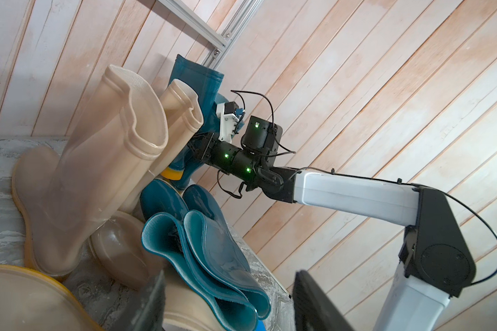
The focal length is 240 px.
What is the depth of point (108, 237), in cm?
36.6
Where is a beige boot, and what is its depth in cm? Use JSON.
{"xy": [70, 190], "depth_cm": 28.3}
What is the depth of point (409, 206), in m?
0.353
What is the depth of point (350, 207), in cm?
39.1
